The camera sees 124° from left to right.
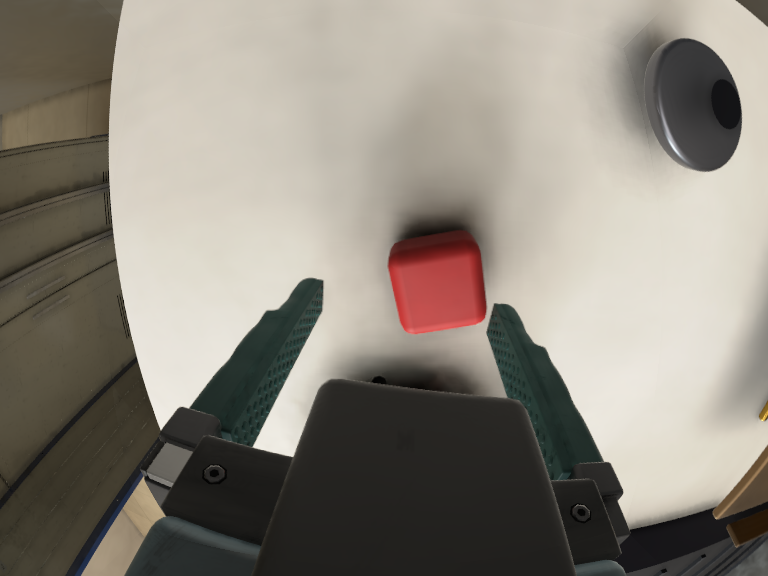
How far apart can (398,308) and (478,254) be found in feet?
0.170

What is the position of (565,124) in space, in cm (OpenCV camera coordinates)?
(10.6, -9.6, 17.3)

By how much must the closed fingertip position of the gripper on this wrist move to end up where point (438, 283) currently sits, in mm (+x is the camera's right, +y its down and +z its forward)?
(17, -11, 13)

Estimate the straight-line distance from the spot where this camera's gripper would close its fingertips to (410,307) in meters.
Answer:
0.020

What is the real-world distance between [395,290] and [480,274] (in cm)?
4.6

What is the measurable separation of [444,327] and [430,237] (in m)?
0.050

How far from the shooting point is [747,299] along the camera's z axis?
0.198 m

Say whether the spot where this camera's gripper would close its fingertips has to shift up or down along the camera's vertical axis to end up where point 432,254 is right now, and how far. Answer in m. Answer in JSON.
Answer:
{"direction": "up", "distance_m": 0.026}

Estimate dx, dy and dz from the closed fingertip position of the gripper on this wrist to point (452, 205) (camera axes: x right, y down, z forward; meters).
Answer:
(0.029, -0.057, 0.031)

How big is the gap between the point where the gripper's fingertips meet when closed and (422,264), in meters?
0.025

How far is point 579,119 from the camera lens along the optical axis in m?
0.171

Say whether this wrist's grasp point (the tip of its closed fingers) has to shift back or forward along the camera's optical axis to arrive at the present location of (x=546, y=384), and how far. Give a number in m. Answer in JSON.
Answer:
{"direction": "back", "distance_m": 0.064}

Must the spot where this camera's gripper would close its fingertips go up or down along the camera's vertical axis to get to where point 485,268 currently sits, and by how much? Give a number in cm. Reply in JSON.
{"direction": "up", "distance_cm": 2.1}

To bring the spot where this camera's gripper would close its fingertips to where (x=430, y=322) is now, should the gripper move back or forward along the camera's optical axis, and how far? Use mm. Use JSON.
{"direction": "forward", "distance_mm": 22}

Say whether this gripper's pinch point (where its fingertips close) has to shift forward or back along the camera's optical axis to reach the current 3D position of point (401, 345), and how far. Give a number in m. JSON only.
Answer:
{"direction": "forward", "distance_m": 0.070}

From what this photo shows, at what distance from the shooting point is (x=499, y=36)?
0.517 ft

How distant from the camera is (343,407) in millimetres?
44

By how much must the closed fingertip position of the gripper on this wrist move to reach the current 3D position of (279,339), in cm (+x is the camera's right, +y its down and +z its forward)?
(-4.6, 0.8, -5.4)

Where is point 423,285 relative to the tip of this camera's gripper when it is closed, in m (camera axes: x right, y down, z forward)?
(0.009, -0.010, 0.014)

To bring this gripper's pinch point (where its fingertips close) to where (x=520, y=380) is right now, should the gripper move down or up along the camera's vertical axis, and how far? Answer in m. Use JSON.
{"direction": "down", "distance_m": 0.023}
